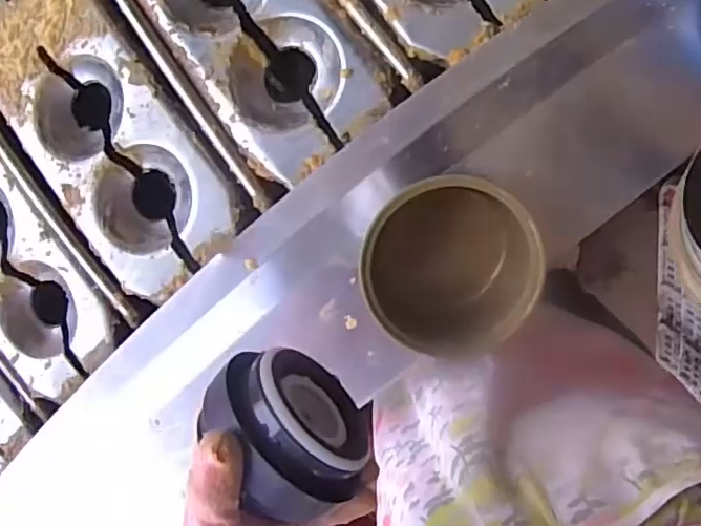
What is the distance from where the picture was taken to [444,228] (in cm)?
45.8

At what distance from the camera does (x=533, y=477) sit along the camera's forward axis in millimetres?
372

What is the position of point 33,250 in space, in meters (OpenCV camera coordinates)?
(-0.271, -0.012, 0.501)

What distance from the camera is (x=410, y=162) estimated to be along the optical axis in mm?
450

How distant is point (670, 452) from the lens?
0.338 m

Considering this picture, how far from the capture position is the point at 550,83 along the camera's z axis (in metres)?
0.430

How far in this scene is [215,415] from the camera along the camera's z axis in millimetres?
293

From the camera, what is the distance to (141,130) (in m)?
0.475

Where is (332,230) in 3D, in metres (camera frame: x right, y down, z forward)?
(-0.014, -0.024, 0.489)

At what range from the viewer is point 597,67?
42.8 centimetres

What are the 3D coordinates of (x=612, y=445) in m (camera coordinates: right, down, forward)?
(0.157, 0.113, 0.361)

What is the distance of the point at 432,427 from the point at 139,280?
0.258m

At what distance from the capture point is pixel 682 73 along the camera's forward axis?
43.4cm
